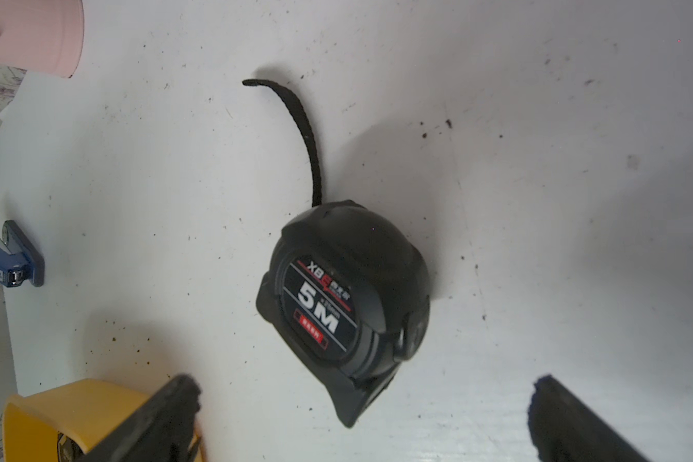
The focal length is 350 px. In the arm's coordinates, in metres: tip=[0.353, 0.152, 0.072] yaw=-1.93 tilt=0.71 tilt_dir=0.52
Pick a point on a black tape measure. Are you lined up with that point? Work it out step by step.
Black tape measure: at (344, 286)
Spot straight below the gripper: (415, 342)
Offset right in the picture: about -0.022 m
Offset up in the picture: about 0.018 m
Picture right, in the arm's axes = (cos(yaw), sin(yaw)) = (cos(-1.93), sin(-1.93)) = (-0.352, -0.936)
Picture up, in the arm's axes = (-sin(yaw), cos(yaw)) = (0.936, -0.352)
Move = offset right * picture right + offset up * picture up = -0.022 * (-0.352, -0.936) + 0.018 * (0.936, -0.352) = (0.025, 0.014) m
Goal = tip + move = (0.353, 0.152) + (0.025, 0.014) = (0.378, 0.166) m
Length of the move = sqrt(0.025^2 + 0.014^2) = 0.029 m
Lined up (within 0.02 m)? 0.029 >= 0.02, so no
